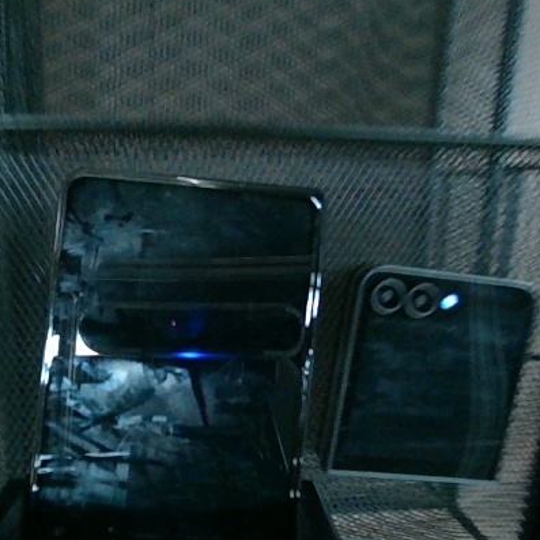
Input: The small squarish black phone at (427,377): how wide, in m?
Output: To grasp the small squarish black phone at (427,377), the gripper must open about 0.071 m.
Input: Of the small squarish black phone at (427,377) and the long black phone at (177,377), which lies nearer to the camera?
Output: Between the small squarish black phone at (427,377) and the long black phone at (177,377), the one closer to the camera is the long black phone.
Input: Any idea how far the long black phone at (177,377) is from the small squarish black phone at (427,377), in m?
Output: The distance separating the long black phone at (177,377) and the small squarish black phone at (427,377) is roughly 0.108 m.
